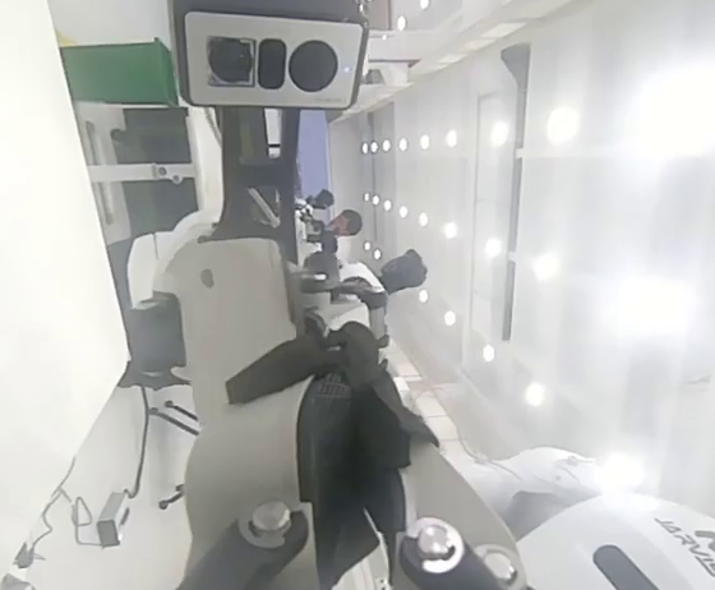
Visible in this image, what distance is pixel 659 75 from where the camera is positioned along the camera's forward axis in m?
5.074

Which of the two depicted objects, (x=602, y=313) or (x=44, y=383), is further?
(x=602, y=313)

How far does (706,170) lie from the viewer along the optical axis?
15.207 feet

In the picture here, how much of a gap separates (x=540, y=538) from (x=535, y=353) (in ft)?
20.256

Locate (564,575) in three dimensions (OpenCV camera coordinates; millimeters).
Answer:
(169, 230, 426)

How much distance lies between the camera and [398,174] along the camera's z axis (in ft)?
24.177

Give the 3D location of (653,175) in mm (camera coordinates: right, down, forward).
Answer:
(2522, -942, 5085)

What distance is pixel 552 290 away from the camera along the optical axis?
6138 millimetres

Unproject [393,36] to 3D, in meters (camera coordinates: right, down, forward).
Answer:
(0.395, -2.619, 6.664)

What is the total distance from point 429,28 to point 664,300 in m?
3.847

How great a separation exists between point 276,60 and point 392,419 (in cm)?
14.8

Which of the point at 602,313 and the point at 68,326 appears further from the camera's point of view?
the point at 602,313

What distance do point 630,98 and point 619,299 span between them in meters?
1.719

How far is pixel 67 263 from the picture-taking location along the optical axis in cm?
64.5

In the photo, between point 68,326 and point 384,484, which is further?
point 68,326

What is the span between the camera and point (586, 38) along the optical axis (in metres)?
5.843

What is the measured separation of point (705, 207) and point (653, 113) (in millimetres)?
995

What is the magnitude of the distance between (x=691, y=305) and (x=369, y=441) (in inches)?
208.43

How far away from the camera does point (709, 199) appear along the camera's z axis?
15.083 feet

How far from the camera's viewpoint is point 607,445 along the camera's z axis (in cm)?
535.3

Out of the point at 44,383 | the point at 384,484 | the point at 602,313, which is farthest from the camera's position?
the point at 602,313

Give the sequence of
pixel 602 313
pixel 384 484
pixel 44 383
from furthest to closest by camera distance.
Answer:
pixel 602 313 → pixel 44 383 → pixel 384 484

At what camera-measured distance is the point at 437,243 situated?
7.442m
